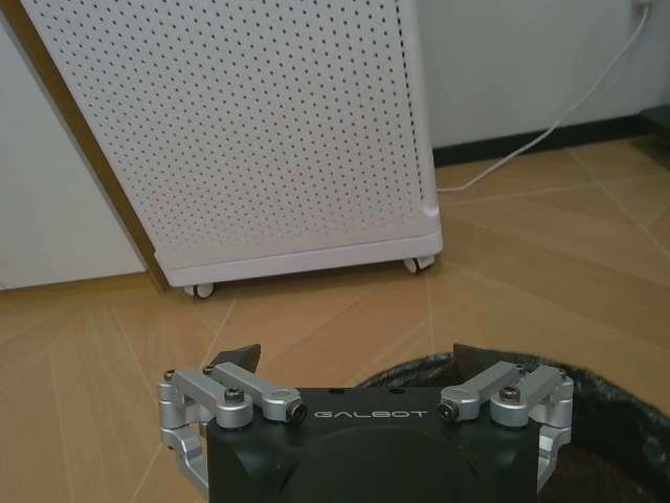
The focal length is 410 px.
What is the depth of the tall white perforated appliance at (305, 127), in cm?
68.3
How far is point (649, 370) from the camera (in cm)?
53.3
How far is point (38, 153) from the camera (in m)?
0.77
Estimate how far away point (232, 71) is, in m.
0.61
